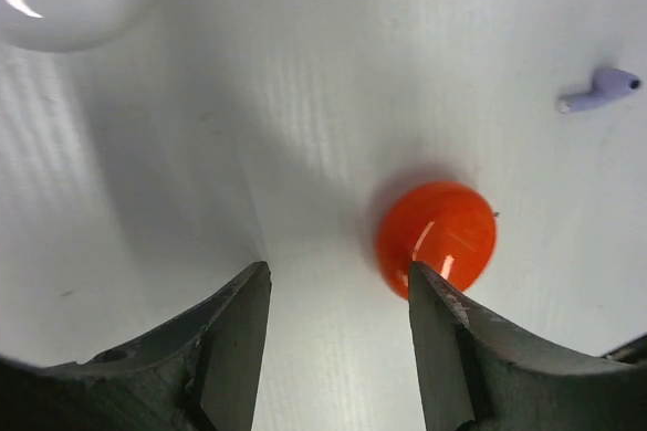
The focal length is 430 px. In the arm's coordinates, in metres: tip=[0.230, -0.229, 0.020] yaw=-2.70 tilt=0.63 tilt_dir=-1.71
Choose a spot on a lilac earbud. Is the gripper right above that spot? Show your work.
Lilac earbud: pixel (614, 83)
Spot straight below the gripper: (325, 256)
Gap right in the image: about 0.122 m
Gap up in the image: about 0.059 m
Image right, in the arm's axes = (cos(yaw), sin(yaw)) = (cos(-2.70), sin(-2.70)) = (-0.904, -0.427)
Image up, in the arm's axes = (-sin(yaw), cos(yaw)) = (0.427, -0.904)
Move = gap right * image right + gap up * image up = 0.122 * (-0.904, -0.427) + 0.059 * (0.427, -0.904) = (-0.085, -0.105) m
New position = tip + move = (0.230, -0.229) + (-0.085, -0.105) = (0.145, -0.334) m
Distance to move = sqrt((-0.085)^2 + (-0.105)^2) = 0.135 m
Lined up (within 0.02 m)? 0.135 >= 0.02, so no
